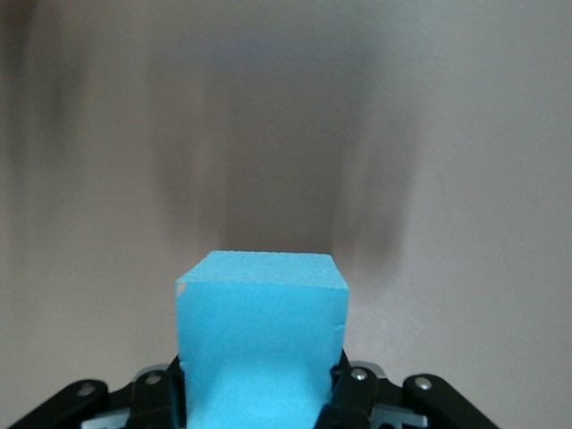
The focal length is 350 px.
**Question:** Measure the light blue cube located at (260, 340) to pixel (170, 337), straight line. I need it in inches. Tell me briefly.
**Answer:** distance from the light blue cube located at (260, 340) to pixel (170, 337) is roughly 4.8 inches

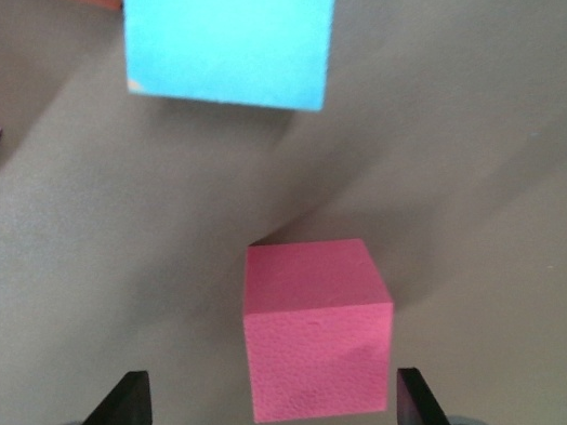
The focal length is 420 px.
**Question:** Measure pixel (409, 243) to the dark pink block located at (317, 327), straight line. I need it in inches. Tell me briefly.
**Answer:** distance from pixel (409, 243) to the dark pink block located at (317, 327) is roughly 3.2 inches

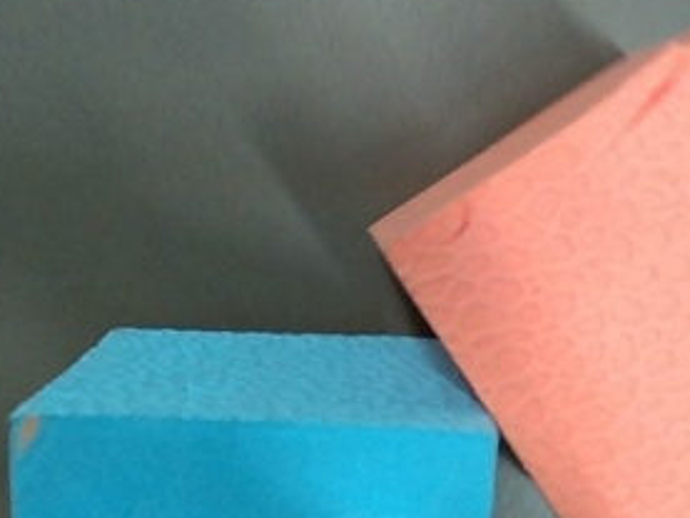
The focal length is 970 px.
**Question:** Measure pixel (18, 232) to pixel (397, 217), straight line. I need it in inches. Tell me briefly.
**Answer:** distance from pixel (18, 232) to pixel (397, 217) is roughly 3.1 inches

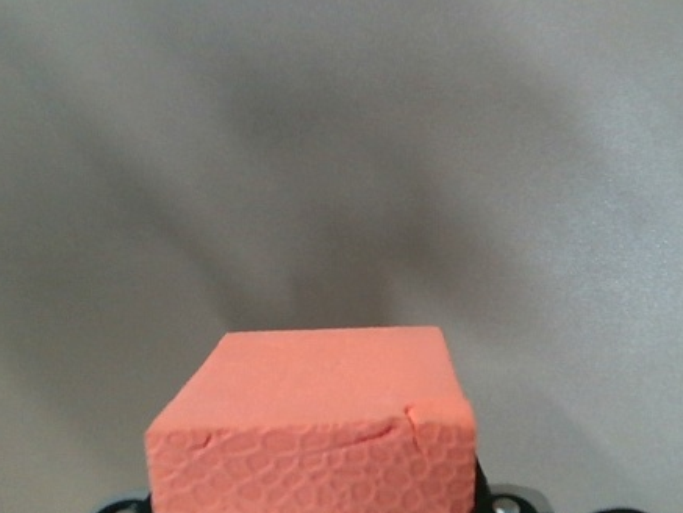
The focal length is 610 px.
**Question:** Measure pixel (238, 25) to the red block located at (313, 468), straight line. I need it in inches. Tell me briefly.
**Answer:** distance from pixel (238, 25) to the red block located at (313, 468) is roughly 7.3 inches

